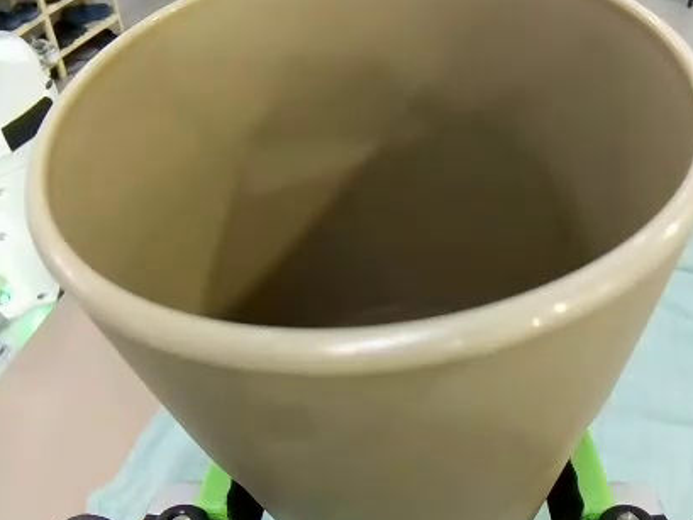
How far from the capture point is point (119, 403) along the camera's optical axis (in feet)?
0.999

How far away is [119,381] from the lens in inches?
12.42

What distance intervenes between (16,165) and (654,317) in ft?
1.617

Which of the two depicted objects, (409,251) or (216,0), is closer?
(216,0)

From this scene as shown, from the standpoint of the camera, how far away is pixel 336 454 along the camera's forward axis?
6.2cm

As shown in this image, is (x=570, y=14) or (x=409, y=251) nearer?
(x=570, y=14)

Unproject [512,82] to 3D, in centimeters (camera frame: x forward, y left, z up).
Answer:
(10.2, -2.9, 3.1)

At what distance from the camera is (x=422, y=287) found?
142 millimetres

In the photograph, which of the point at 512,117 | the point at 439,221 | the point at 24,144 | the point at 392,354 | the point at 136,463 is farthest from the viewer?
the point at 24,144

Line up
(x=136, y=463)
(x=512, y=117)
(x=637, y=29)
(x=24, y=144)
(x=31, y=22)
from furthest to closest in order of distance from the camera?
(x=31, y=22) > (x=24, y=144) > (x=136, y=463) > (x=512, y=117) > (x=637, y=29)

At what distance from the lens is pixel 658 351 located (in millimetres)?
283

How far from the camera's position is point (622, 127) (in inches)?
3.36

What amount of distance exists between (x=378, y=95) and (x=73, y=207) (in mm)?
61

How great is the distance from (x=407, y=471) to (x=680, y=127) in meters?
0.054

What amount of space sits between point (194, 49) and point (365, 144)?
0.040 metres

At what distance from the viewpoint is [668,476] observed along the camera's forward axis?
0.768 ft

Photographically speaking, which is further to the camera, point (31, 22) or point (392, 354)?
point (31, 22)

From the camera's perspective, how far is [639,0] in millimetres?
2887

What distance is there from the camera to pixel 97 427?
29.5 cm

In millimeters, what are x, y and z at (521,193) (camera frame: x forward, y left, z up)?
(114, -33, 13)

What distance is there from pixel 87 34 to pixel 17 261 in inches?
108.72

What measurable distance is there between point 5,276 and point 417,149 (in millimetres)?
530

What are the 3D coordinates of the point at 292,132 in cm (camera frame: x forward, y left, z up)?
(11.5, 1.1, 2.4)
